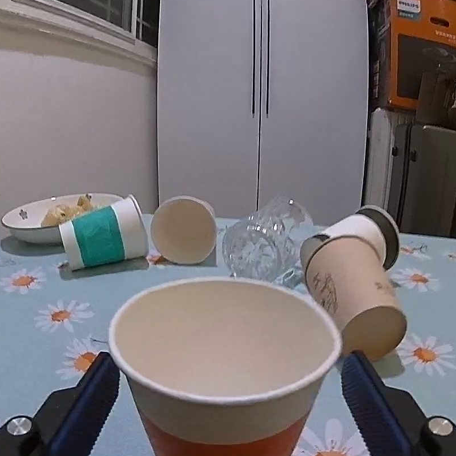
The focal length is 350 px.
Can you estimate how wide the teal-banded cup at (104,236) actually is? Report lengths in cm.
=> I'd say 6.1 cm.
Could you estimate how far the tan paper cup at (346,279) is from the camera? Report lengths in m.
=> Estimated at 0.240 m.
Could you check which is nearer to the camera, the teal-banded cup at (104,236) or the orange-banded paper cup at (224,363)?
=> The orange-banded paper cup sits closer.
